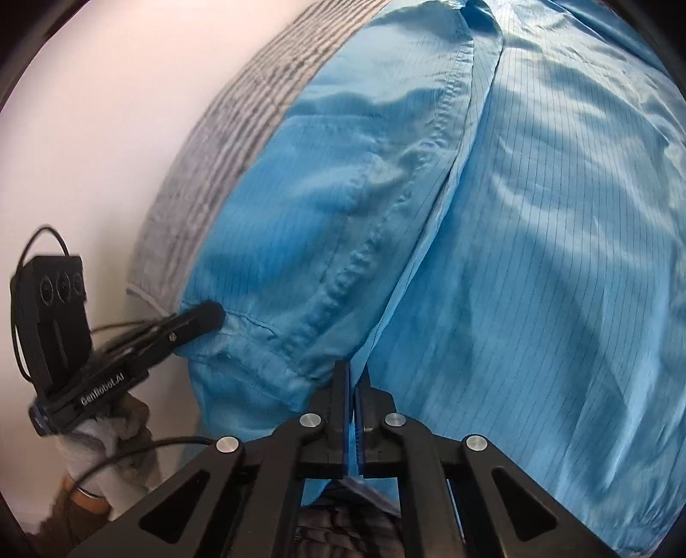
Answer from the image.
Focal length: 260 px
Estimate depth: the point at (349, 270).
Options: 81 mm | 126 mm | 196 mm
126 mm

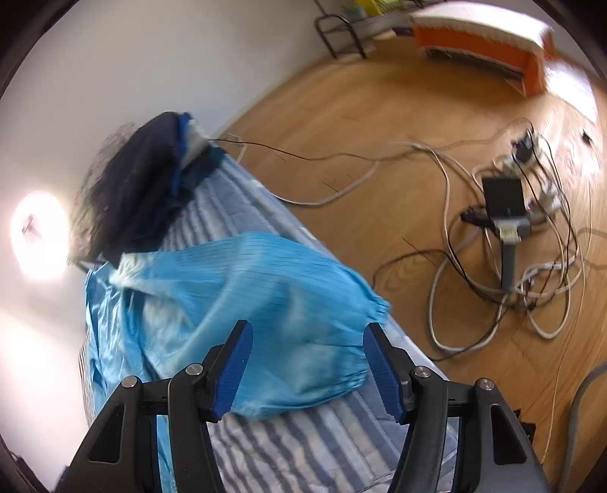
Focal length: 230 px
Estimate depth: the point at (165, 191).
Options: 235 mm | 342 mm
342 mm

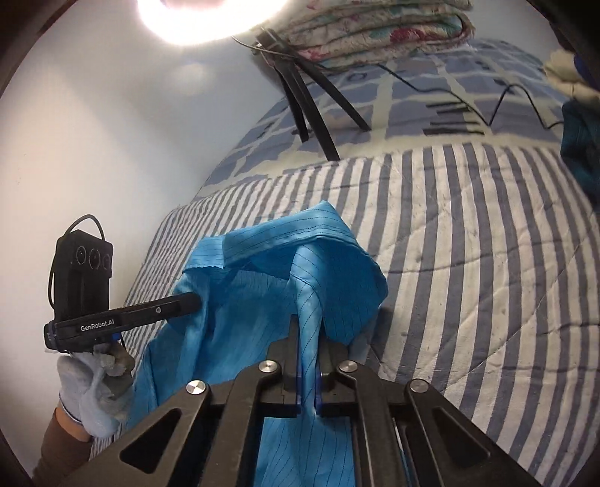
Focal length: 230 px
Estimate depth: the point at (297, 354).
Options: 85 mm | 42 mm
85 mm

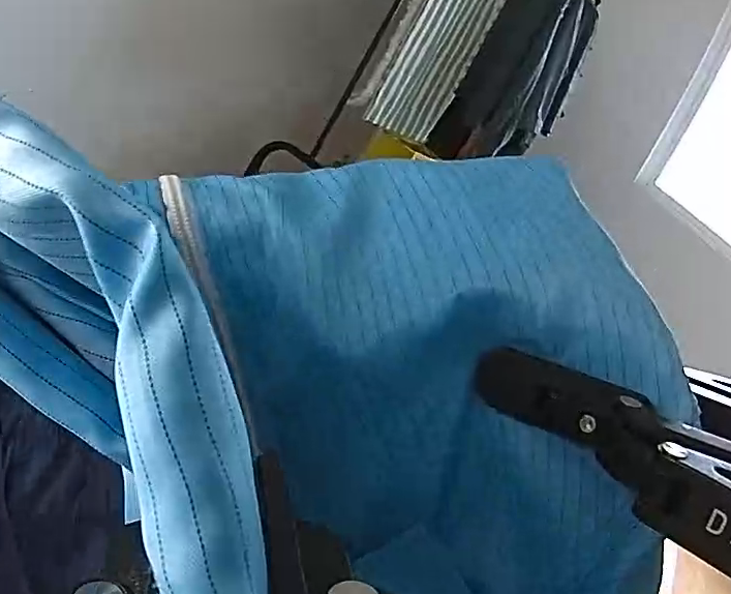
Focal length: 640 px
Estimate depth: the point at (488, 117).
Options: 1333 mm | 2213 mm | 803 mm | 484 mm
2213 mm

